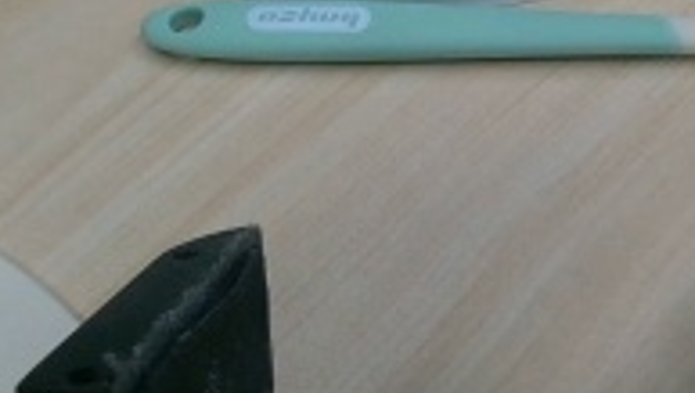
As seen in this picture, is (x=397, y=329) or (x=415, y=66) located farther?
(x=415, y=66)

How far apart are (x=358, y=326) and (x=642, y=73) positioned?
0.263 ft

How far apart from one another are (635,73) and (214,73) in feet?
0.28

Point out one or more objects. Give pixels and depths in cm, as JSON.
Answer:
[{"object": "teal-handled brush", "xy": [635, 37], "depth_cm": 15.6}, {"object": "teal handle", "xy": [451, 34], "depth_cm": 16.0}]

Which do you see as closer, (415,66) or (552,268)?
(552,268)

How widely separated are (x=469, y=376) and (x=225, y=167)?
0.06 meters

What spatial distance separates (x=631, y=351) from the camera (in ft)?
0.42

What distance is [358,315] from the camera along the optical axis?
0.14 m

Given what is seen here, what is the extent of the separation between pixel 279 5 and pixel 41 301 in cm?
7.1

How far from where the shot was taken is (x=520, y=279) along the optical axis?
137mm

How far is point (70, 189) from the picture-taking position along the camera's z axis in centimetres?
15.6

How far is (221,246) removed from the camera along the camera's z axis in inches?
3.59

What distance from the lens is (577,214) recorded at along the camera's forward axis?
143mm

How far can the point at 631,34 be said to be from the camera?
6.14 inches

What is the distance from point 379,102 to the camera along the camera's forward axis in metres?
0.16

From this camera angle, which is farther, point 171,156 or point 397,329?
point 171,156

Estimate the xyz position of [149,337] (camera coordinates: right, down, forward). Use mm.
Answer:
(-17, 13, 74)

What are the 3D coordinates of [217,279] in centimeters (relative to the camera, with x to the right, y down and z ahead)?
(-1.3, 0.9, 8.5)
